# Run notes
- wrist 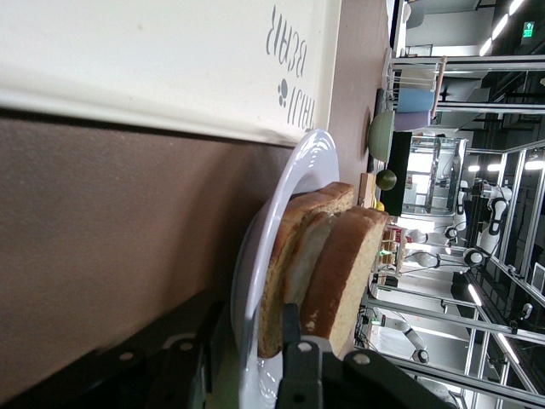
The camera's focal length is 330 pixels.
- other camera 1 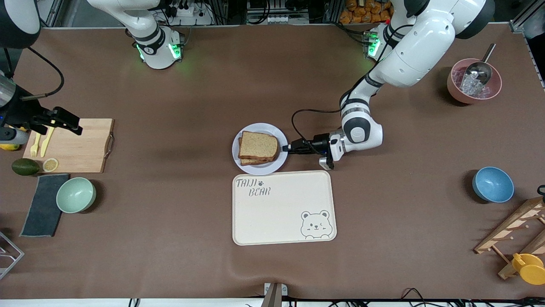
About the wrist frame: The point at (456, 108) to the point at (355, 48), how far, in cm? 141.5 cm
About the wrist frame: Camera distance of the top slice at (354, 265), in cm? 16.9 cm
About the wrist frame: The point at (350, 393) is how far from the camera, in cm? 10.5 cm
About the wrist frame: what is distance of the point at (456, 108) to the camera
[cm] 164.6 cm
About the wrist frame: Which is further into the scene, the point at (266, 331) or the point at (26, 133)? the point at (266, 331)
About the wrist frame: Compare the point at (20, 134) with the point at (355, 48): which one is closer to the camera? the point at (20, 134)
